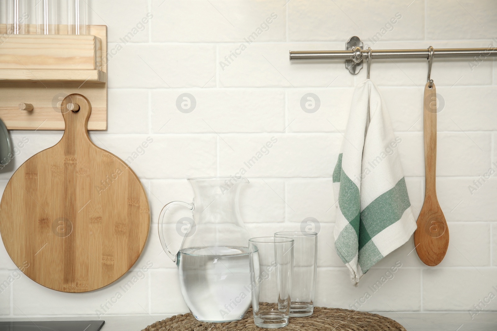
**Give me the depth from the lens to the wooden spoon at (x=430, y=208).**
95.4cm

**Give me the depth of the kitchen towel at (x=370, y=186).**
90.2cm

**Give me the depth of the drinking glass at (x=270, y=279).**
81.8cm

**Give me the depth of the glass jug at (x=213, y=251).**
86.2cm

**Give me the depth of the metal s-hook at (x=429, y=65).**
95.5cm

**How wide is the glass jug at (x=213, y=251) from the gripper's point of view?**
15.1cm

